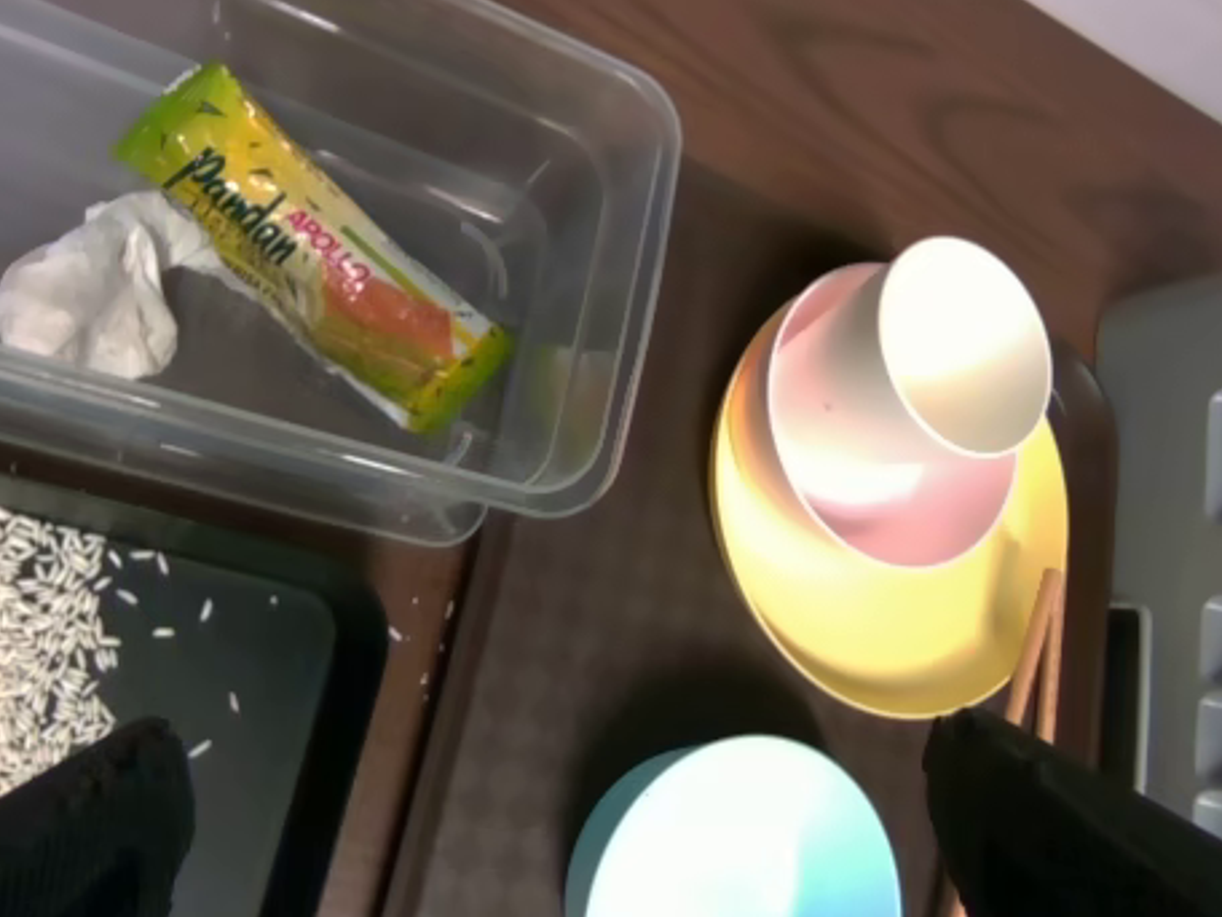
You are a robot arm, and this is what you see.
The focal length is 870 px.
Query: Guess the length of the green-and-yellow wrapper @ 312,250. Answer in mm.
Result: 133 millimeters
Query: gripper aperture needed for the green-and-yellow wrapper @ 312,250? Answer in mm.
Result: 44 millimeters
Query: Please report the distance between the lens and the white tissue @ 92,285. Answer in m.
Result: 0.251 meters
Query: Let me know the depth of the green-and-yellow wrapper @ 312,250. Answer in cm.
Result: 28.3 centimeters
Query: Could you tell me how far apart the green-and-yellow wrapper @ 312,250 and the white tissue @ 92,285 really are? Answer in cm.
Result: 6.6 centimeters
